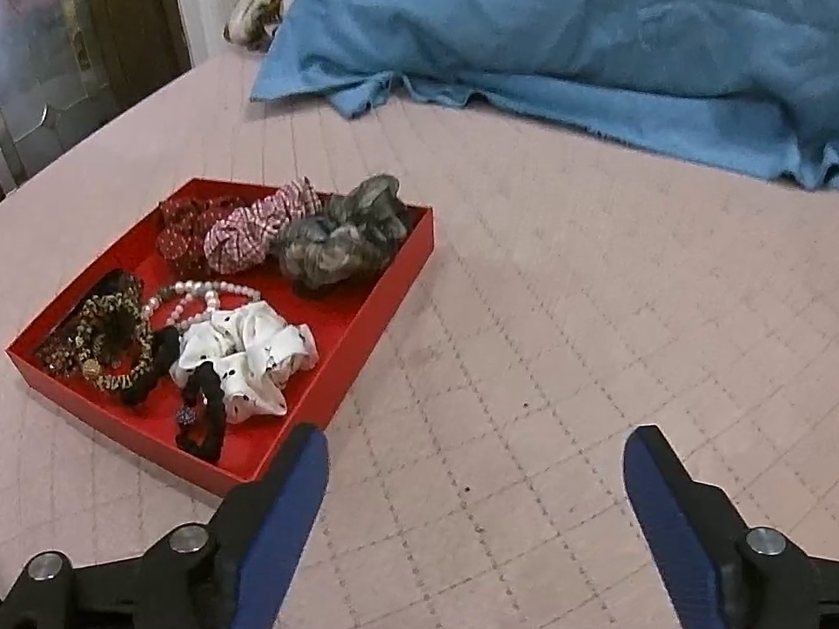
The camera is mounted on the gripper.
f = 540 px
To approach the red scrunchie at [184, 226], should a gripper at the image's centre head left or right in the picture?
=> left
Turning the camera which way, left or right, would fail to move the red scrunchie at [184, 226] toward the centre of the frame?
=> right
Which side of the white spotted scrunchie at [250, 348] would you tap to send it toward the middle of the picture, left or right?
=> left
